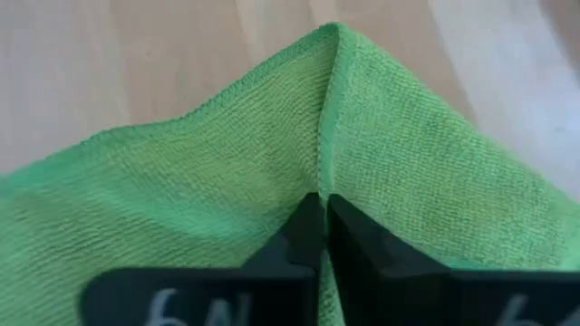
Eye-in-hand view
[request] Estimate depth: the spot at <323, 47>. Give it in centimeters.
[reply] 11.7 centimeters
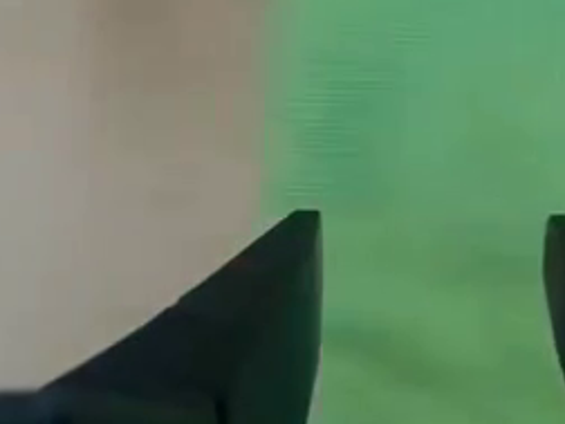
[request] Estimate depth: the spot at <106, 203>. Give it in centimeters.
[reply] 17.7 centimeters
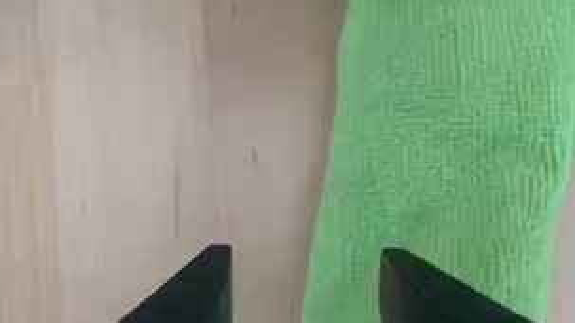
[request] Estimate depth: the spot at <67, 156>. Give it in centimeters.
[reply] 17.7 centimeters
